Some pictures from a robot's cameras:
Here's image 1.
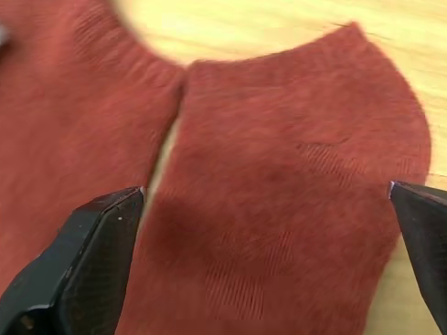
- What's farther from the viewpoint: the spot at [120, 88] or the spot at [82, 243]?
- The spot at [120, 88]
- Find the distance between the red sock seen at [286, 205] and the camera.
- 0.129m
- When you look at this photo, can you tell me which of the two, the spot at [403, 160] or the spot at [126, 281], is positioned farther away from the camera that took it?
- The spot at [403, 160]
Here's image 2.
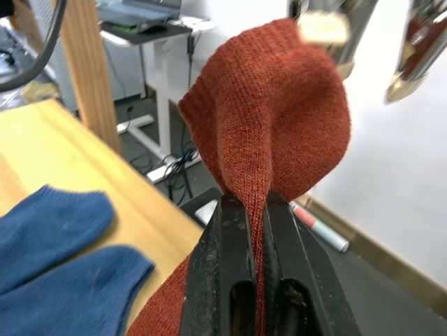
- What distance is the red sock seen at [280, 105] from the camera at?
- 0.094m
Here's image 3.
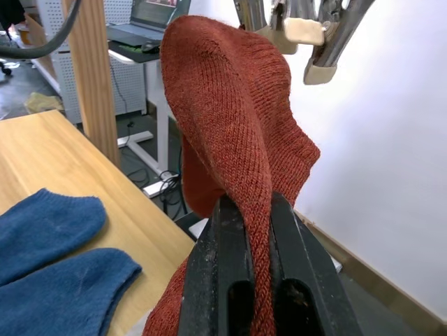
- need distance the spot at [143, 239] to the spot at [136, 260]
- 0.029m
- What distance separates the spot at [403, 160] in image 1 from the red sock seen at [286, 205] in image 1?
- 0.051m
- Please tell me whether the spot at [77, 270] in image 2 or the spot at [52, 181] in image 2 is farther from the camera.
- The spot at [52, 181] in image 2
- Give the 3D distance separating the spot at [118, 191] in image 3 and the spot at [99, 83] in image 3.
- 0.195m
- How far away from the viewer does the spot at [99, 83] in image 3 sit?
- 0.452m
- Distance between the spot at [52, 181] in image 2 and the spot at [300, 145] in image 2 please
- 0.369m
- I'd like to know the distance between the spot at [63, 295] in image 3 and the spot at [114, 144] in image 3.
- 0.312m
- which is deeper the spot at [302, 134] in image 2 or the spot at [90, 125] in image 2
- The spot at [90, 125] in image 2
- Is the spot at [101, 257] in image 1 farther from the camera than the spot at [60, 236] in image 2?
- No
